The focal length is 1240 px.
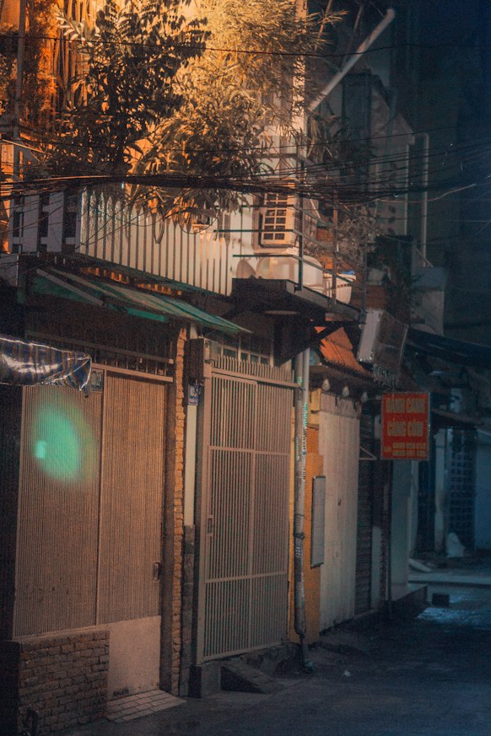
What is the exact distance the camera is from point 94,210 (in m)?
12.4

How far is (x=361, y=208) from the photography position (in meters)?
18.1

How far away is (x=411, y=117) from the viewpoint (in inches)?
1114

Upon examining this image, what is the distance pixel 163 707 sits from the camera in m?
14.0

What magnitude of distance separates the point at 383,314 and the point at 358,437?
307 centimetres

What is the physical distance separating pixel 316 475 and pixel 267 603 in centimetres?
275

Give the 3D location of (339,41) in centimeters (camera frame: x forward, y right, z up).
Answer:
(2060, 157, 545)

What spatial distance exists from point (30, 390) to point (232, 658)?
18.4 ft

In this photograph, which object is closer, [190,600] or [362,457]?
[190,600]

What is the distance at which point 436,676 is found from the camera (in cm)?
1691

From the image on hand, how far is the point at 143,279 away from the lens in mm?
13842

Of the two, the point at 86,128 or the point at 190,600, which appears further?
the point at 190,600

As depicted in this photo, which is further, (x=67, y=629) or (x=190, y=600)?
(x=190, y=600)

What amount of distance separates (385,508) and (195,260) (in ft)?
32.3

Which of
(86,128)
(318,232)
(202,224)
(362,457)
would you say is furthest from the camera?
(362,457)

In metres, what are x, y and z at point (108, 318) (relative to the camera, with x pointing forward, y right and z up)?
(13.56, -1.48, 0.54)

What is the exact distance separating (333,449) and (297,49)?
844cm

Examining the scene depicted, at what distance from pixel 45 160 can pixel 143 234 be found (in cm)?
196

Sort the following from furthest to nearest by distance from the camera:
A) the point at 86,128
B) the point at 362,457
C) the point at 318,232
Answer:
the point at 362,457 > the point at 318,232 > the point at 86,128

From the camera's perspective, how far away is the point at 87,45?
40.2ft

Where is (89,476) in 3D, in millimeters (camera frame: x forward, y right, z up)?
(13147, -1624, -1136)

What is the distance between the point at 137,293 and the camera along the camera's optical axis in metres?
13.2

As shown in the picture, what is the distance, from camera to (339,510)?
2070 cm
